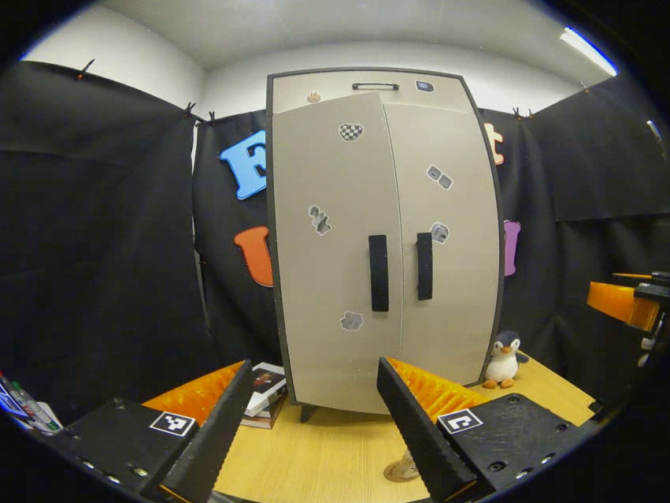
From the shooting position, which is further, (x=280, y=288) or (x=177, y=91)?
(x=177, y=91)

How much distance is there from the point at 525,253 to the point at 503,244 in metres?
0.67

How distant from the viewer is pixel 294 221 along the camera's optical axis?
1.479 ft

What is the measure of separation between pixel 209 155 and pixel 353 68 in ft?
2.63

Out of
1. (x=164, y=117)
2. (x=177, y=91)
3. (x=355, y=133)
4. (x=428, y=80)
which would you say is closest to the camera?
(x=355, y=133)

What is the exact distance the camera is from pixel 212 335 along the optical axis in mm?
1020

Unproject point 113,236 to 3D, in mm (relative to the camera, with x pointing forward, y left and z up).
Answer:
(575, 707, 53)

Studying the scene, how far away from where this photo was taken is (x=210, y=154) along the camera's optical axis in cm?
97.0

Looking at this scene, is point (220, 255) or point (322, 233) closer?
point (322, 233)

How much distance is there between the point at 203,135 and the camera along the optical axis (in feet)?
3.13

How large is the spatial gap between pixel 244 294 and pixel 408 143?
91.0 cm

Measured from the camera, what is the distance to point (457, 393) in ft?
0.29

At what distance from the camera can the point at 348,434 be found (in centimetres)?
48.6

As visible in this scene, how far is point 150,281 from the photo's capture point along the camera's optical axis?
72.5cm

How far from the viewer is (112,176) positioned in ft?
1.78

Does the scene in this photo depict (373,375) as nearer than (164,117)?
Yes

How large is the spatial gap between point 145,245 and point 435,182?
908 mm

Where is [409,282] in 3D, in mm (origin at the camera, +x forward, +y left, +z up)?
(401, -124, -58)

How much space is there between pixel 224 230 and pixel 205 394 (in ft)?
3.32

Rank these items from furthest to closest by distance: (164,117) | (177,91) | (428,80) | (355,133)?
1. (177,91)
2. (164,117)
3. (428,80)
4. (355,133)

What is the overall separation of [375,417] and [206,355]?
83.0 cm

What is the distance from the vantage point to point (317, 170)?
423 millimetres

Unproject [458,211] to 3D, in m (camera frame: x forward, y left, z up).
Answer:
(0.404, -0.220, 0.079)
